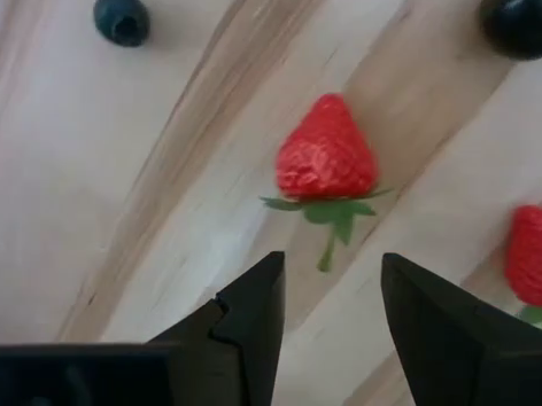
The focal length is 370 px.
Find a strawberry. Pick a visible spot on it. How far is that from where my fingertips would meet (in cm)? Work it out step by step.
Where the fingertips would meet: at (335, 268), depth ≈ 11.0 cm
Strawberry: at (326, 163), depth ≈ 11.9 cm
Ahead = object depth - fingertip depth = 11.9 - 11.0 = 0.9 cm
Right of the fingertips ≈ -0.2 cm
Down from the fingertips ≈ -3.2 cm
Distance = sqrt(ahead^2 + right^2 + down^2) = sqrt(0.9^2 + (-0.2)^2 + (-3.2)^2) = 3.3 cm
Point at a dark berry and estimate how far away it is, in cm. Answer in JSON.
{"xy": [119, 10], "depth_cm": 10.9}
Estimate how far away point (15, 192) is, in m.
0.160
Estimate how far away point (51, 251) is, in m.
0.173
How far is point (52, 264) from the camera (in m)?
0.176
